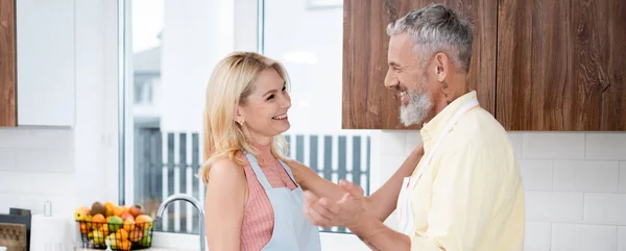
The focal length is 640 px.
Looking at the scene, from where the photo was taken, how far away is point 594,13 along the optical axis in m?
1.98

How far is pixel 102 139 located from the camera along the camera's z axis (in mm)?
3131

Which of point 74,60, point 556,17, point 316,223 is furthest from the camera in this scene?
point 74,60

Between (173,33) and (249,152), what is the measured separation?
1393 millimetres

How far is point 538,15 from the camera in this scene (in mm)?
2020

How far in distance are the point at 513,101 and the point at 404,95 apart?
1.91 ft

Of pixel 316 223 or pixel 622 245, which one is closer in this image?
pixel 316 223

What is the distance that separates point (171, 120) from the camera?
3.09 m

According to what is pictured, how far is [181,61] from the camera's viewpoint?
3.04 meters

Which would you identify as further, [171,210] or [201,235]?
[171,210]

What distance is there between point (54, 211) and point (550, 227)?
2.22 metres

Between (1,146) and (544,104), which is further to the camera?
(1,146)

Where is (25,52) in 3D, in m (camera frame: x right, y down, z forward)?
(-1.24, -0.31, 2.78)

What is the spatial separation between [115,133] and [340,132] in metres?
1.14

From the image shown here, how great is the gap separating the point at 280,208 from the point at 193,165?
4.48 feet

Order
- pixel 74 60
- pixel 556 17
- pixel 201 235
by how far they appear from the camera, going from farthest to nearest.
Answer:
1. pixel 74 60
2. pixel 201 235
3. pixel 556 17

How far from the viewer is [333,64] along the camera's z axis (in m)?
2.79

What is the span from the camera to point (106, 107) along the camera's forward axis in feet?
10.3

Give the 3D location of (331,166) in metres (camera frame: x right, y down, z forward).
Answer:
(0.08, 0.18, 2.83)

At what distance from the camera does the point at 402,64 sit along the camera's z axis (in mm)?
1580

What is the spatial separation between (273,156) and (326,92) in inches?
33.6

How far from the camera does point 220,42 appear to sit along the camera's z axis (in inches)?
116

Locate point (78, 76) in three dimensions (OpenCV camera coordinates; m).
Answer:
(-1.09, -0.23, 3.01)
